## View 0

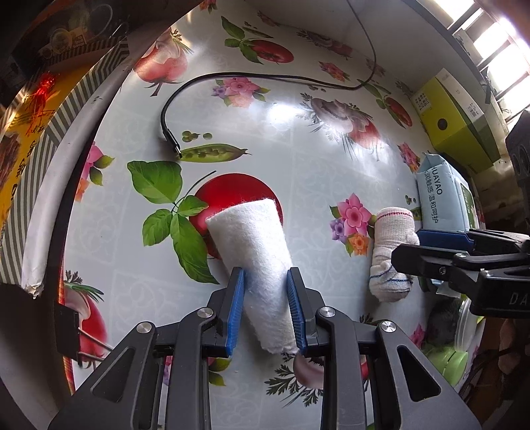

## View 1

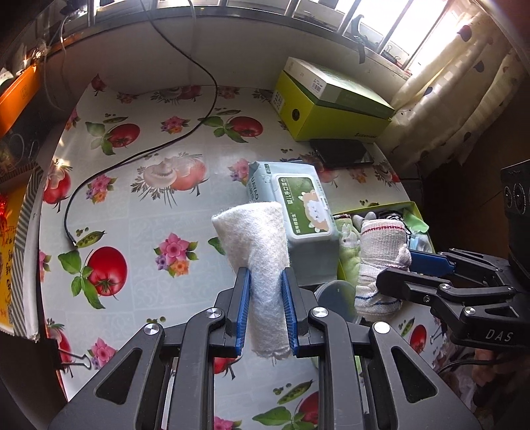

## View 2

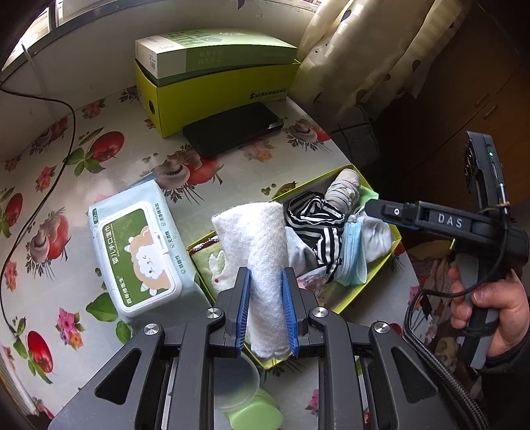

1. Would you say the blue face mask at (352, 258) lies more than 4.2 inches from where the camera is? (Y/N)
Y.
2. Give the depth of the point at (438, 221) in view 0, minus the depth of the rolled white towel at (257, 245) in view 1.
2.1 inches.
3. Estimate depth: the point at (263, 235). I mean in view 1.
About 4.7 inches.
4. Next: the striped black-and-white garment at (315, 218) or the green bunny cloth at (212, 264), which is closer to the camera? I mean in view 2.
The green bunny cloth.
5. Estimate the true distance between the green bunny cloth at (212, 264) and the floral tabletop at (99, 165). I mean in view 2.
About 9.6 inches.
